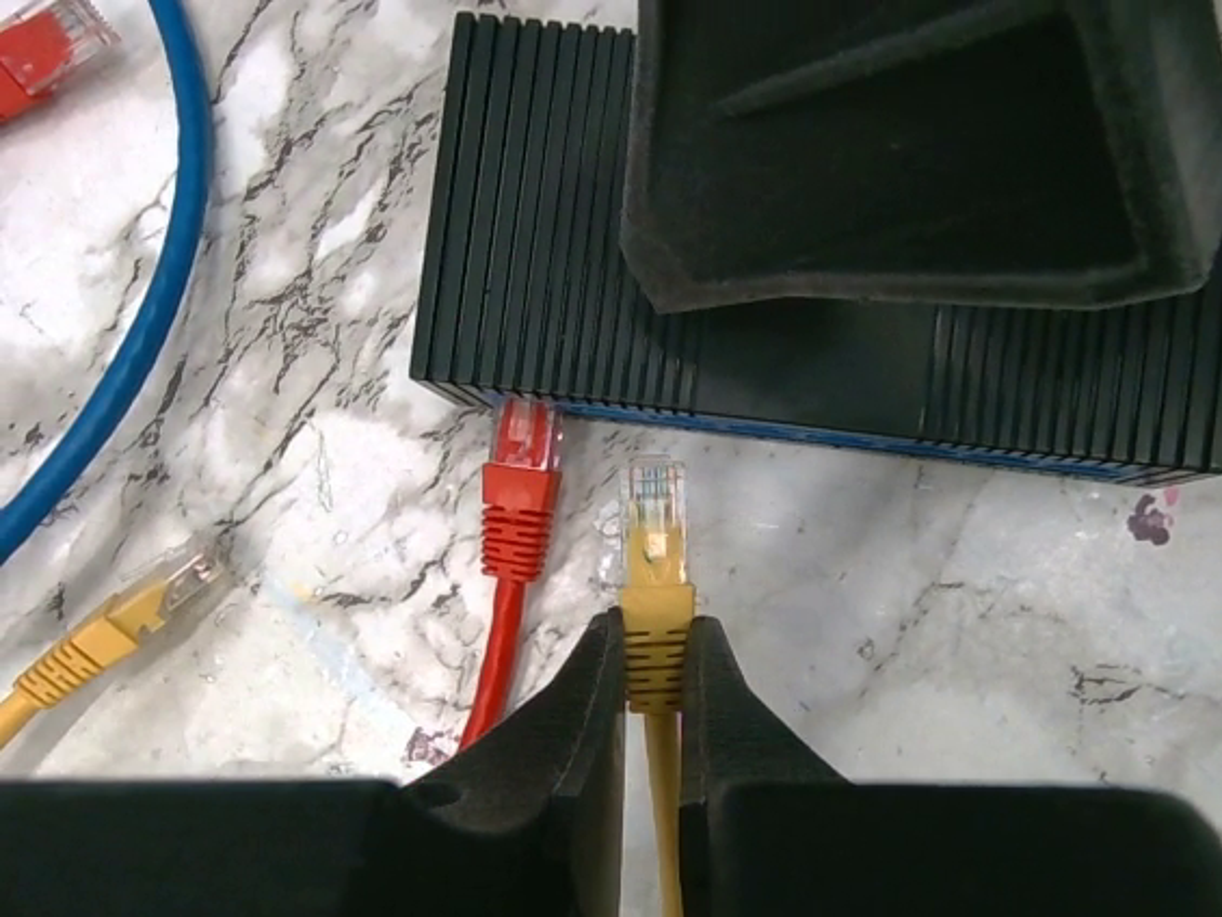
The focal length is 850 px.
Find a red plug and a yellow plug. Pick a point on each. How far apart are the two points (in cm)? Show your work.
Red plug: at (50, 37), depth ~ 16.9 cm
Yellow plug: at (165, 589), depth ~ 16.8 cm
Gap in the image plane ~ 11.3 cm
Depth gap = 16.9 - 16.8 = 0.1 cm
Distance = sqrt(gap in the image plane**2 + depth gap**2) = sqrt(11.3**2 + 0.1**2) = 11.3 cm
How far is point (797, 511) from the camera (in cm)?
17.0
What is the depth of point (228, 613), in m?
0.177
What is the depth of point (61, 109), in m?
0.181
